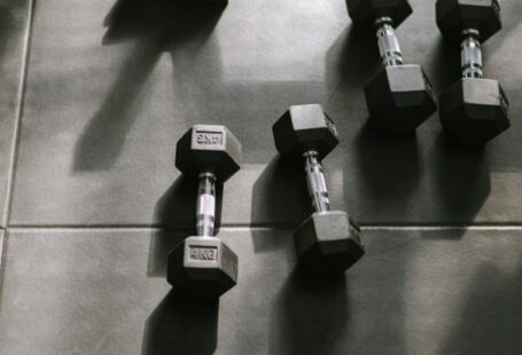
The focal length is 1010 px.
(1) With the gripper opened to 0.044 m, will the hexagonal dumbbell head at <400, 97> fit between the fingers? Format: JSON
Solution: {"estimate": false}
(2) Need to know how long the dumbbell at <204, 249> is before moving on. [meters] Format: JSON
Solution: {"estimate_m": 0.22}
